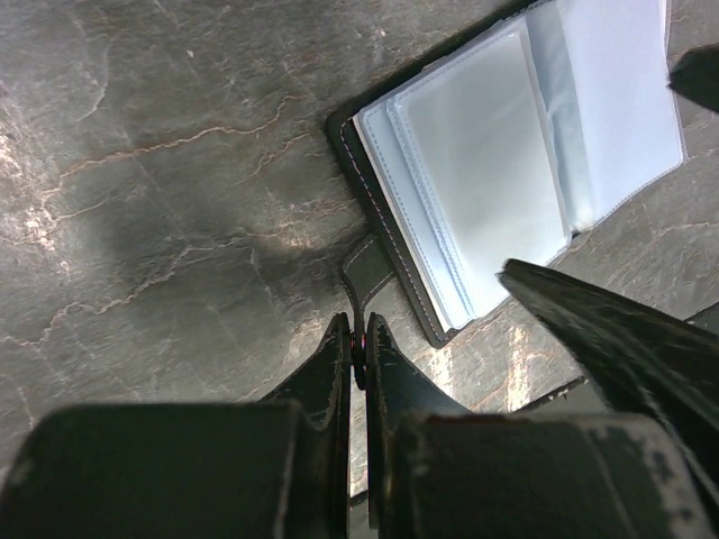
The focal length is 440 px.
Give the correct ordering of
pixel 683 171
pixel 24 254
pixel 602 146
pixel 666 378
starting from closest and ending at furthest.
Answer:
pixel 666 378 < pixel 24 254 < pixel 602 146 < pixel 683 171

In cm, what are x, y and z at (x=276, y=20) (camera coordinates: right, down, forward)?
(-2.5, -6.9, 12.1)

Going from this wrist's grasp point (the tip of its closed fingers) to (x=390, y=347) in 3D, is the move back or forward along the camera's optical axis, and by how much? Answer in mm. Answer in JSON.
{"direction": "back", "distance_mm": 36}

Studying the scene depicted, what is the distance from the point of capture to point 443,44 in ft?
0.481

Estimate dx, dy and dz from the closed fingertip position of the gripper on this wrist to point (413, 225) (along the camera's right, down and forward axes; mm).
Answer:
(19, -36, 6)

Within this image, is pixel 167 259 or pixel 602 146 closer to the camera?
pixel 167 259

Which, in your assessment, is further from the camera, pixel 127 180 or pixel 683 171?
pixel 683 171

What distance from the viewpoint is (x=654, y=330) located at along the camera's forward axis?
0.089 m

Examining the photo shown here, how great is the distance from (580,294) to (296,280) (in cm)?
8.6

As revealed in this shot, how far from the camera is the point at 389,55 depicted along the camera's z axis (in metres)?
0.139

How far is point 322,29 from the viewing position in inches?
5.01

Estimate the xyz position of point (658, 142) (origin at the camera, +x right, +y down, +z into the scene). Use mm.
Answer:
(130, -57, 193)

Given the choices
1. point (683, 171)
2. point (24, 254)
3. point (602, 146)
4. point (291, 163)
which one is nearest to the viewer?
point (24, 254)

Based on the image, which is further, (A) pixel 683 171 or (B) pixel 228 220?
(A) pixel 683 171

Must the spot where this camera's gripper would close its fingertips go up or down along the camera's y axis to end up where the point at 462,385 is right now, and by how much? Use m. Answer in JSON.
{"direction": "down", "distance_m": 0.034}

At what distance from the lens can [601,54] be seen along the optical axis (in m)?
0.164

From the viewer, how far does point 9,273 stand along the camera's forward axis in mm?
110

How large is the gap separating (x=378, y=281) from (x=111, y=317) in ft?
0.281

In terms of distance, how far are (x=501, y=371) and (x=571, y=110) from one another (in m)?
0.121

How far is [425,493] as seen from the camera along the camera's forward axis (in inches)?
1.22

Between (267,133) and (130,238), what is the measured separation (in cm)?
4.9

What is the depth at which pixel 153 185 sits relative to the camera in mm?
119

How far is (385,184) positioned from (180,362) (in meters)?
0.087

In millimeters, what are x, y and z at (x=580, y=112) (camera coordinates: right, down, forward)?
(83, -61, 169)

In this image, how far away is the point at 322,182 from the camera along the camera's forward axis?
0.142 m

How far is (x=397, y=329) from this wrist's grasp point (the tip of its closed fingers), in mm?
30

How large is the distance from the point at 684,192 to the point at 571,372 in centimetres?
11.9
